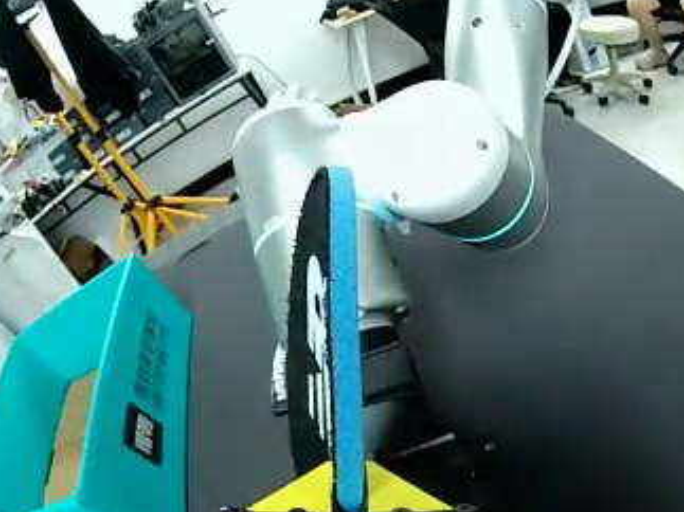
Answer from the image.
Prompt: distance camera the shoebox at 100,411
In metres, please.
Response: 0.36 meters

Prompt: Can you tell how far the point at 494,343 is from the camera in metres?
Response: 0.40 meters

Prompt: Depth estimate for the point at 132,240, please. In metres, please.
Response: 2.59 meters

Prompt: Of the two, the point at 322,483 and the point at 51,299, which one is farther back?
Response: the point at 51,299

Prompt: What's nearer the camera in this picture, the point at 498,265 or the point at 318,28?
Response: the point at 498,265

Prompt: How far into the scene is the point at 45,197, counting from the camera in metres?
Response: 2.44 meters

